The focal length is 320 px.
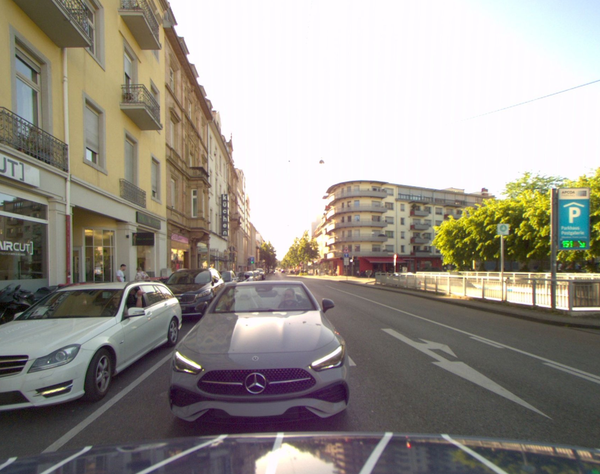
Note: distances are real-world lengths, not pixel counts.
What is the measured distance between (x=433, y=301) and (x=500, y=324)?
6319 millimetres

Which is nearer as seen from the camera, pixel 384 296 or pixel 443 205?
pixel 384 296

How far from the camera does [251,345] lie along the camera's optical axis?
3.15m

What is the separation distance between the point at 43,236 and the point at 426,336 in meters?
11.1

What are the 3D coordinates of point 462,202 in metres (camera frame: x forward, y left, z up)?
(75.69, -36.21, 7.44)

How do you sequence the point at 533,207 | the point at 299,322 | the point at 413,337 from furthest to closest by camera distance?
the point at 533,207 > the point at 413,337 > the point at 299,322

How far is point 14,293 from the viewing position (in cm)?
672

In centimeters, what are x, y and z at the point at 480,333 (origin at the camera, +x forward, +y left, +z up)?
(835, -462, -251)

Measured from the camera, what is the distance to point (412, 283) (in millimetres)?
21079

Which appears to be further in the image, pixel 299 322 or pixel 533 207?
pixel 533 207

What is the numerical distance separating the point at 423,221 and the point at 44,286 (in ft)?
227

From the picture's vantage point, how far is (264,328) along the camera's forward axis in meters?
3.76

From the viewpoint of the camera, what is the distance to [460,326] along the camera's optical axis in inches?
371

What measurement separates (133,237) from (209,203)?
54.9ft

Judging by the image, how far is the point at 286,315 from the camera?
16.8 feet

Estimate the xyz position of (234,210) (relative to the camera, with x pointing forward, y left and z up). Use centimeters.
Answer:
(4925, 1016, 388)

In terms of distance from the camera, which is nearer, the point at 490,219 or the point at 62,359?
the point at 62,359

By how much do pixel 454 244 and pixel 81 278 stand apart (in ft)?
106

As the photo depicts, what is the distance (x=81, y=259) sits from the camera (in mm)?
12738

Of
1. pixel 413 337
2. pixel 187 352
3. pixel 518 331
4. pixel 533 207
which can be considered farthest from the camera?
pixel 533 207

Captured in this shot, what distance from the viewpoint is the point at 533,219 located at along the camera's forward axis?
2590 cm

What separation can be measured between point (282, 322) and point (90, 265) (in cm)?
1460

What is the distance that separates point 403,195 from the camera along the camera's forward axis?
6772 cm
